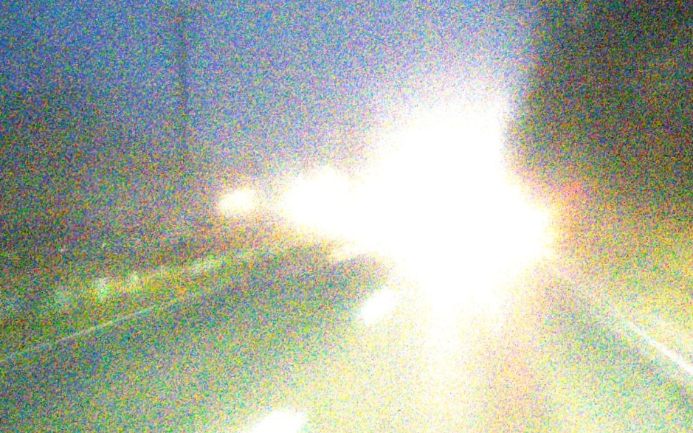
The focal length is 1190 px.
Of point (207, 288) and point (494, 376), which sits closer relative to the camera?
point (494, 376)

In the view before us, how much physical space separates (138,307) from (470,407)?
37.1 ft

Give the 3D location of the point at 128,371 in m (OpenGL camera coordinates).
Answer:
(-2.06, -1.41, -11.77)

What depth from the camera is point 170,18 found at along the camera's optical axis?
3393 cm

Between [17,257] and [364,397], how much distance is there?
12057mm

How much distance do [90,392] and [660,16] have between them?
2660 cm

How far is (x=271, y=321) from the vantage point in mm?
15608

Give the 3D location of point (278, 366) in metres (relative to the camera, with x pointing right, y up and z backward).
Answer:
(-0.63, -1.34, -11.35)

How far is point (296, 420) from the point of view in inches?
332

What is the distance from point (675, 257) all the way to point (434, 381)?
1390cm

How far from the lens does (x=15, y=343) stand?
46.5 ft

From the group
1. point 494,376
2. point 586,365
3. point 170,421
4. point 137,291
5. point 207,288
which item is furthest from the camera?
point 207,288

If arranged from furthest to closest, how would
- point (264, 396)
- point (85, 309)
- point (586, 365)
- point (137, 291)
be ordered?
1. point (137, 291)
2. point (85, 309)
3. point (586, 365)
4. point (264, 396)

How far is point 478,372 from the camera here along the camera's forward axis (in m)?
10.2

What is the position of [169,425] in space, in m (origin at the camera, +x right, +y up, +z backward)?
(-1.23, -1.39, -8.56)

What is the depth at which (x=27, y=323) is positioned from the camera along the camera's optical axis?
17700mm

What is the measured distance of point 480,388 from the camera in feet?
32.4

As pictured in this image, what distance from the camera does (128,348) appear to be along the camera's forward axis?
44.7 feet

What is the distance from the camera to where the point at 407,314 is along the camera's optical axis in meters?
15.8

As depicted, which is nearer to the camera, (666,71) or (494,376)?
(494,376)

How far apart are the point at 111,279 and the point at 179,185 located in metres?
11.7

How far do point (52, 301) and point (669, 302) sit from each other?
1033 centimetres

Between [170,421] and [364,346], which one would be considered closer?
[170,421]
